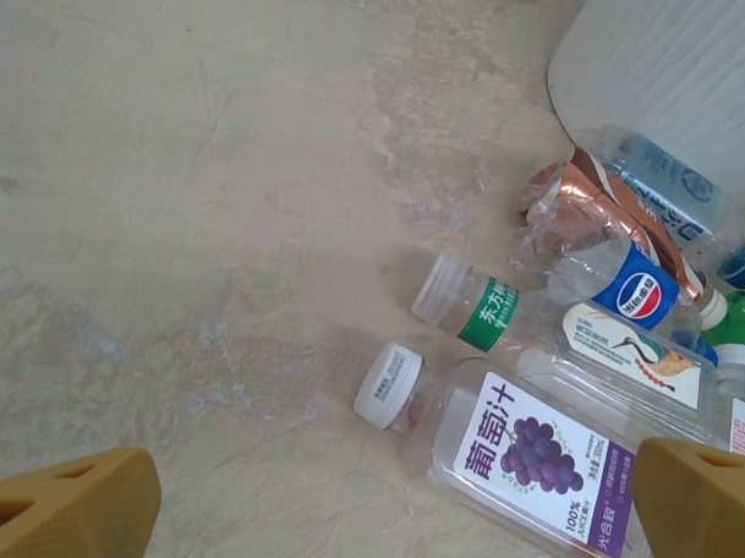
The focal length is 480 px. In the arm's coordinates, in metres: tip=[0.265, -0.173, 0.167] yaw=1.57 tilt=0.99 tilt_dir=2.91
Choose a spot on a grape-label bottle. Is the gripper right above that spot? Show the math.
Grape-label bottle: at (504, 443)
Spot straight below the gripper: (280, 511)
Error right in the image ~ 0.096 m
Error up in the image ~ 0.029 m
Image right, in the arm's axes = (cos(yaw), sin(yaw)) = (cos(1.57), sin(1.57)) = (0.001, 1.000)
Image up, in the arm's axes = (-sin(yaw), cos(yaw)) = (-1.000, 0.001)
Move = error right * image right + error up * image up = 0.096 * (0.001, 1.000) + 0.029 * (-1.000, 0.001) = (-0.029, 0.096) m
New position = tip + move = (0.265, -0.173) + (-0.029, 0.096) = (0.236, -0.077) m
Distance to move = sqrt((-0.029)**2 + 0.096**2) = 0.100 m
Lined up (within 0.02 m)? 0.100 >= 0.02, so no
